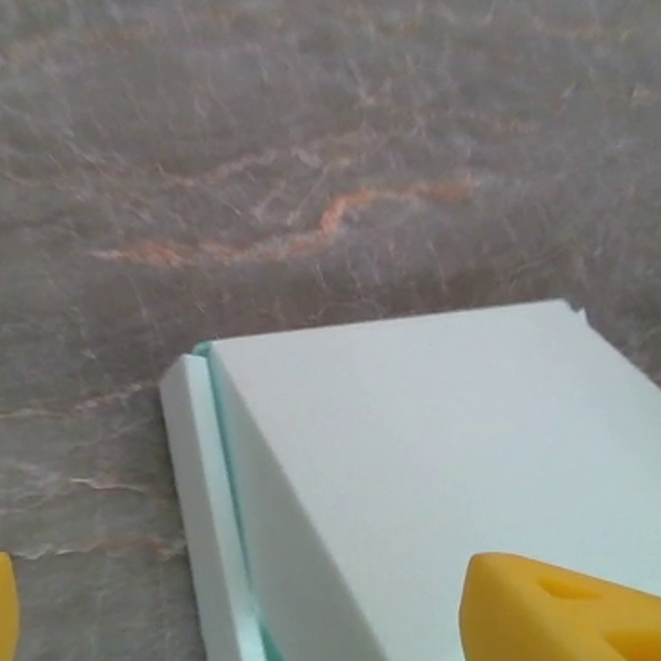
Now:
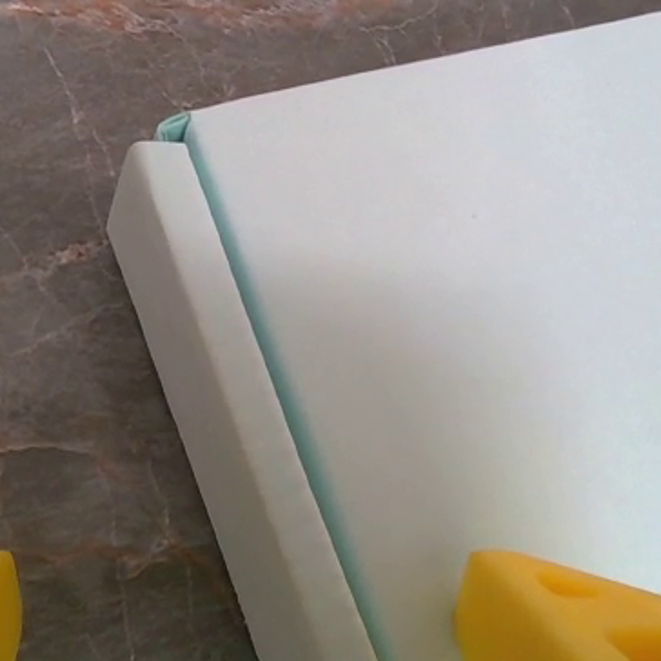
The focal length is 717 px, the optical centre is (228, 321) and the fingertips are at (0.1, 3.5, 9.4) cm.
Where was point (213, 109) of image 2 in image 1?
[224, 341]
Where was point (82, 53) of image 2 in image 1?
[148, 277]
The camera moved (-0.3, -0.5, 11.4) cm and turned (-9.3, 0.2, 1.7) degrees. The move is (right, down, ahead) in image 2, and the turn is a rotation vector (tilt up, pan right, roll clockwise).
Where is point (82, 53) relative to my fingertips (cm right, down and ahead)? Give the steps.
Same point in image 1: (148, 277)
Lens distortion: small
Corrected for the turn = (148, 277) rotated by (9.3, -0.2, -1.7) degrees = (141, 160)
Shift in y = 160 − 53 = 107 px
Pixels from centre = 160 − 321 = -161 px
Depth = (focal length × move down − pixels from centre × move ahead) ÷ shift = (717 × (-0.5) − (-161) × 11.4) ÷ 107 = (-358.5 − (-1835.4)) ÷ 107 = 1476.9 ÷ 107 = 13.8 cm
Right of the camera = (x − centre x) × depth ÷ focal length = (82 − 228) × 13.8 ÷ 717 = -2.8 cm
Down from the camera = (y − centre y) × depth ÷ focal length = (53 − 321) × 13.8 ÷ 717 = -5.2 cm
From the fingertips = (right, down, depth) − fingertips = (-2.8, -5.2, 13.8) − (0.1, 3.5, 9.4) = (-2.9, -8.7, 4.4) cm
If I closed now, would that point be between the fingertips? no
